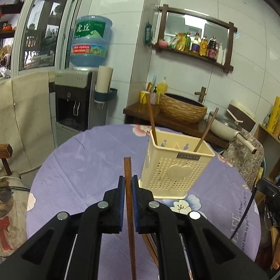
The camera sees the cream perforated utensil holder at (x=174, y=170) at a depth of eleven inches.
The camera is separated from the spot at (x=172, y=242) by two inches.
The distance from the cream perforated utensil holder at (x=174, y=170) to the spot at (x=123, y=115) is thirty-three inches.
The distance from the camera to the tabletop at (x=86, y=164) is fifteen inches.
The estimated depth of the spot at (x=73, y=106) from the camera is thirty-three inches.
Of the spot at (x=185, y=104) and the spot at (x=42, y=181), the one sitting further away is the spot at (x=185, y=104).
